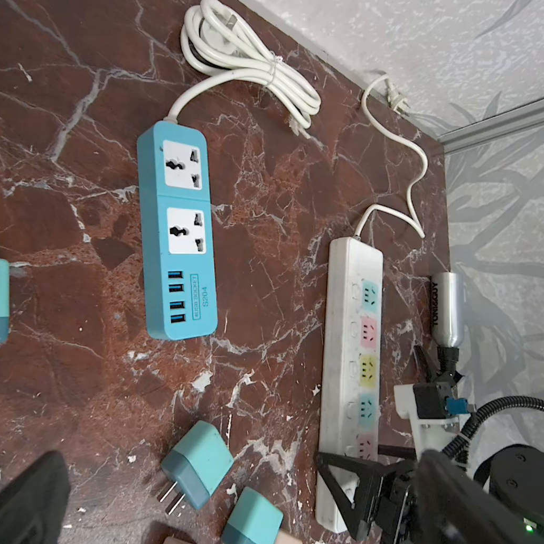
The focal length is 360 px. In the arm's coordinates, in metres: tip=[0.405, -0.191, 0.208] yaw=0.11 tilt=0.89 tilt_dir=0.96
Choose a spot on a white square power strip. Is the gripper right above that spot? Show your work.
White square power strip: at (347, 436)
Going straight down, the gripper lands at: (56, 387)
Error right in the image ~ 0.291 m
Error up in the image ~ -0.072 m
Image right, in the arm's axes = (cos(yaw), sin(yaw)) = (cos(0.11), sin(0.11)) = (0.994, 0.110)
Image up, in the arm's axes = (-sin(yaw), cos(yaw)) = (-0.110, 0.994)
Move = error right * image right + error up * image up = 0.291 * (0.994, 0.110) + (-0.072) * (-0.110, 0.994) = (0.297, -0.040) m
New position = tip + move = (0.405, -0.191) + (0.297, -0.040) = (0.702, -0.231) m
Distance to move = sqrt(0.297**2 + (-0.040)**2) = 0.300 m
Lined up (within 0.02 m)? 0.300 >= 0.02, so no
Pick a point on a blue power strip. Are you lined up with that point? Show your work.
Blue power strip: at (175, 203)
Going straight down, the gripper lands at: (56, 387)
Error right in the image ~ 0.067 m
Error up in the image ~ 0.127 m
Image right, in the arm's axes = (cos(yaw), sin(yaw)) = (cos(0.11), sin(0.11)) = (0.994, 0.110)
Image up, in the arm's axes = (-sin(yaw), cos(yaw)) = (-0.110, 0.994)
Move = error right * image right + error up * image up = 0.067 * (0.994, 0.110) + 0.127 * (-0.110, 0.994) = (0.053, 0.134) m
New position = tip + move = (0.405, -0.191) + (0.053, 0.134) = (0.458, -0.057) m
Distance to move = sqrt(0.053**2 + 0.134**2) = 0.144 m
Lined up (within 0.02 m)? 0.144 >= 0.02, so no
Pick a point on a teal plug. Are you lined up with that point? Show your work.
Teal plug: at (196, 465)
Going straight down, the gripper lands at: (56, 387)
Error right in the image ~ 0.098 m
Error up in the image ~ -0.061 m
Image right, in the arm's axes = (cos(yaw), sin(yaw)) = (cos(0.11), sin(0.11)) = (0.994, 0.110)
Image up, in the arm's axes = (-sin(yaw), cos(yaw)) = (-0.110, 0.994)
Move = error right * image right + error up * image up = 0.098 * (0.994, 0.110) + (-0.061) * (-0.110, 0.994) = (0.104, -0.050) m
New position = tip + move = (0.405, -0.191) + (0.104, -0.050) = (0.509, -0.241) m
Distance to move = sqrt(0.104**2 + (-0.050)**2) = 0.115 m
Lined up (within 0.02 m)? 0.115 >= 0.02, so no
